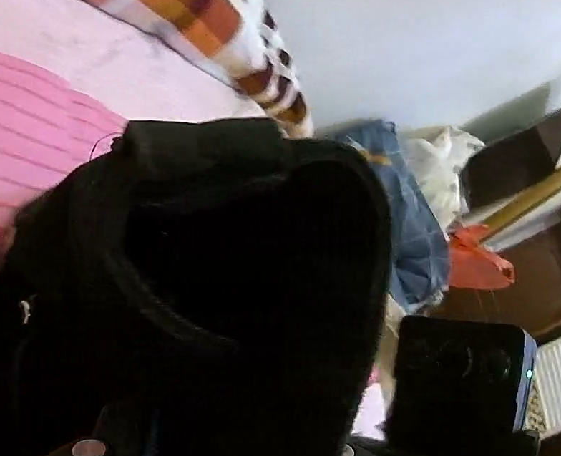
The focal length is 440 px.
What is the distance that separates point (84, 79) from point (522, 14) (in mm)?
1043

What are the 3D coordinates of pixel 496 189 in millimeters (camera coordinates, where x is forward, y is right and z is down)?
(1850, 1002, -184)

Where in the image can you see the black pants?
[210, 283]

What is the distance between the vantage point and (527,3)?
2.789 ft

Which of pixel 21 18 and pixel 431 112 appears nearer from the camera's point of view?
pixel 21 18

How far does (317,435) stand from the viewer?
7.0 cm

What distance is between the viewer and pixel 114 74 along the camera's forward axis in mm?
397

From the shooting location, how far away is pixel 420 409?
0.776 feet

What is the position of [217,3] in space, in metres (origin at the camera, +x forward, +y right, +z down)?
(0.502, -0.071, -0.285)

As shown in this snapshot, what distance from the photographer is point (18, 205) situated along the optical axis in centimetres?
23.4

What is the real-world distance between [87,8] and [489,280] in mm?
1415

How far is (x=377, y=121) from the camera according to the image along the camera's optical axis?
3.950 ft

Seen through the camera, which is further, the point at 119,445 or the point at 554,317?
the point at 554,317

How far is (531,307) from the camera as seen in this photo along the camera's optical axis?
3471mm

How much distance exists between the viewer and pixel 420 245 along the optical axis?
1.119m

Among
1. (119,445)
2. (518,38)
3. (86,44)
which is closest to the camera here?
(119,445)

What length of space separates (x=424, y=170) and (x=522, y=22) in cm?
55.2

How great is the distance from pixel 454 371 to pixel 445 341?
19mm
